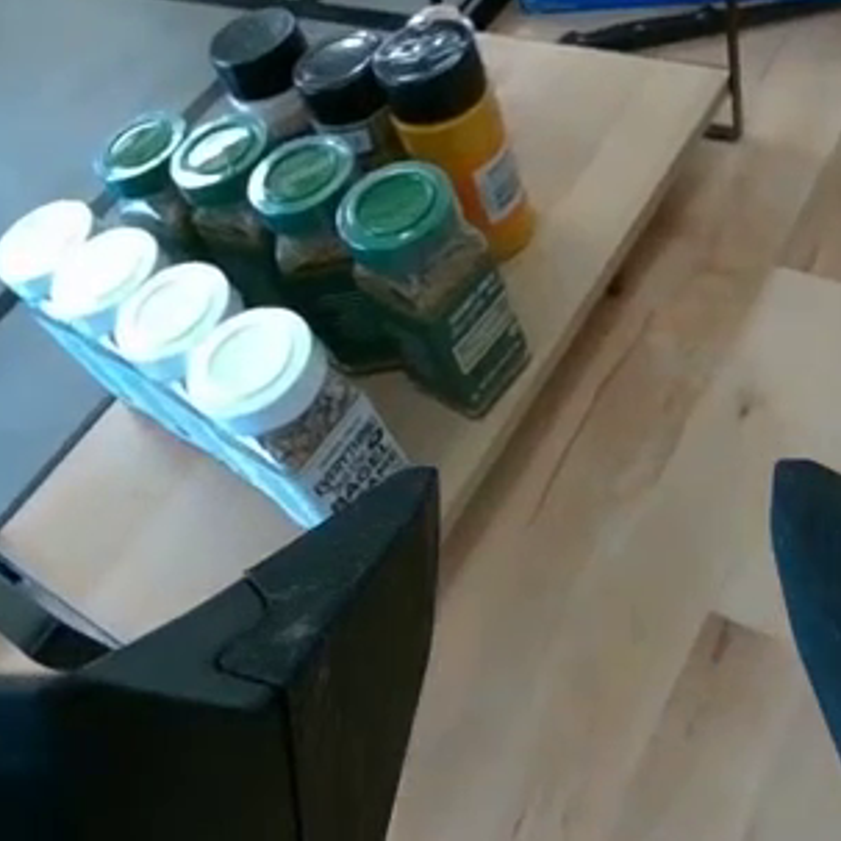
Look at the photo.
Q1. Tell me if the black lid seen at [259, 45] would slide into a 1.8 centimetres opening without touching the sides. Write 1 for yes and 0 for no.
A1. 0

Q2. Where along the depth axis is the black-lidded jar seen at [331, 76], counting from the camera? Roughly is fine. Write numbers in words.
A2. Thirty-nine centimetres

